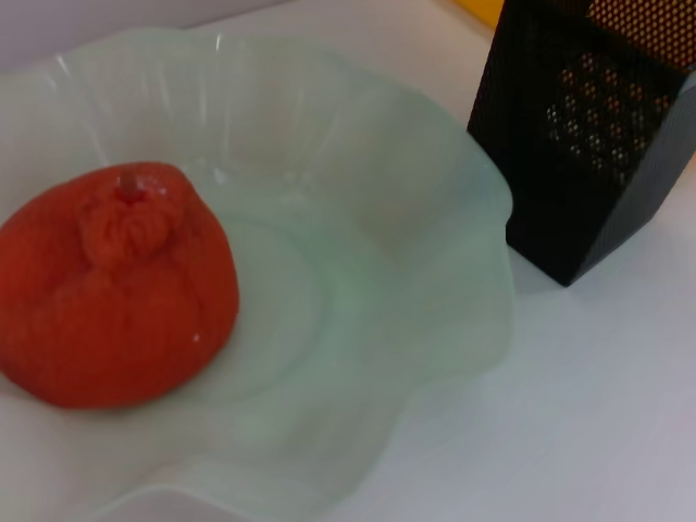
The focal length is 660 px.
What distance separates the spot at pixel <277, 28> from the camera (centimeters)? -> It's about 41.0 cm away.
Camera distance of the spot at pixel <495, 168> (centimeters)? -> Close to 26.2 cm.
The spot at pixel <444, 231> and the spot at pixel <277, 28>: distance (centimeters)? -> ~21.4 cm
